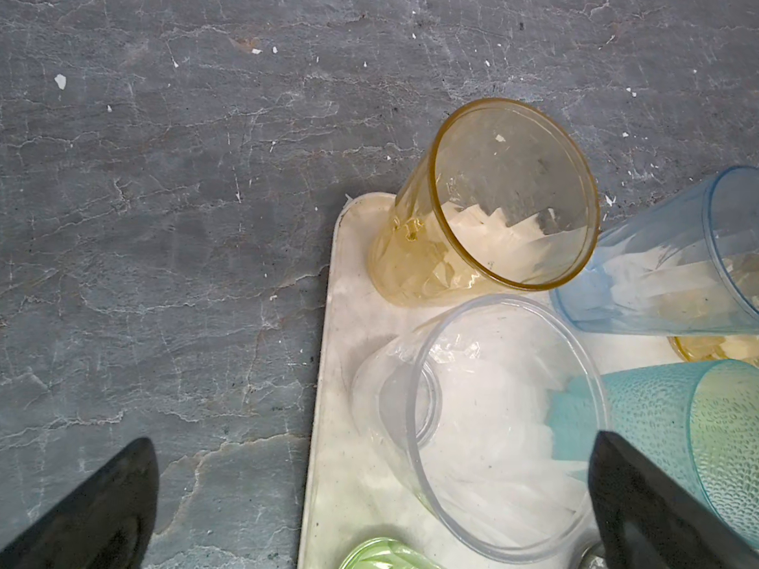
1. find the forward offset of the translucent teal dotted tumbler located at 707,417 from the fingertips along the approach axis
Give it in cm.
8.6 cm
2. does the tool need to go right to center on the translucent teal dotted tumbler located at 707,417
yes
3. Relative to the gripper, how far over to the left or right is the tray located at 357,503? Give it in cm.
1.1 cm to the left
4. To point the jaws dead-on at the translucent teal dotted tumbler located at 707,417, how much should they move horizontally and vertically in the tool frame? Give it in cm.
16.1 cm to the right, 8.7 cm down
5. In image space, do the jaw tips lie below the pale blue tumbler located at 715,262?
yes
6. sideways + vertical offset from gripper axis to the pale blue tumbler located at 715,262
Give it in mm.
166 mm to the right, 25 mm down
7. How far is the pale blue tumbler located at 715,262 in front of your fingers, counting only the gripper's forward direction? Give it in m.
0.118 m
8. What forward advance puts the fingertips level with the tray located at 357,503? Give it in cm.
9.9 cm
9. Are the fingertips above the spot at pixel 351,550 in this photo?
yes
